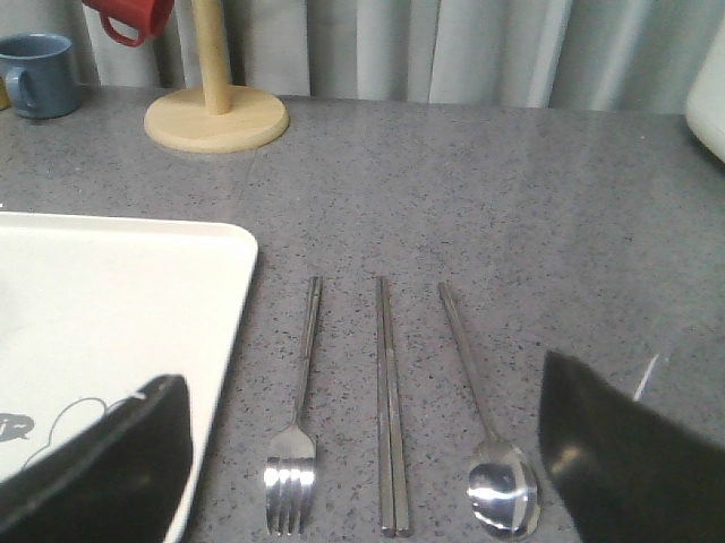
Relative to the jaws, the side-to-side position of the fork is 1.6 inches to the left.
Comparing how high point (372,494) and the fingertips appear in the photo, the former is lower.
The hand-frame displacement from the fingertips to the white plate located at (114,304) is 6.7 inches to the left, 3.6 inches down and 9.6 inches forward.
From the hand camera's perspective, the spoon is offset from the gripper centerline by 5.5 inches down.
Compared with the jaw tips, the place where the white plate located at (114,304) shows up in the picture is higher.
